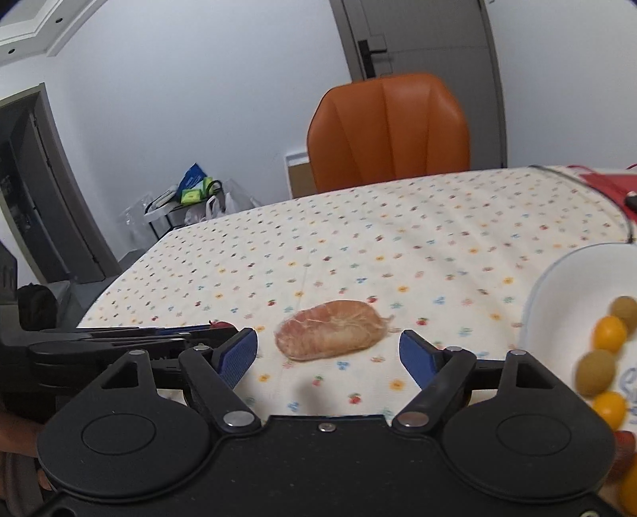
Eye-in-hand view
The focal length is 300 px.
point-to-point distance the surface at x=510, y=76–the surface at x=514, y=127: 30 cm
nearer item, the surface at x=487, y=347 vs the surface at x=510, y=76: the surface at x=487, y=347
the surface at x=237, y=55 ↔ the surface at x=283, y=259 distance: 172 cm
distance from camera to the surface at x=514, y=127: 129 cm
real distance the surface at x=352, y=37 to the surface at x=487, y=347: 171 cm
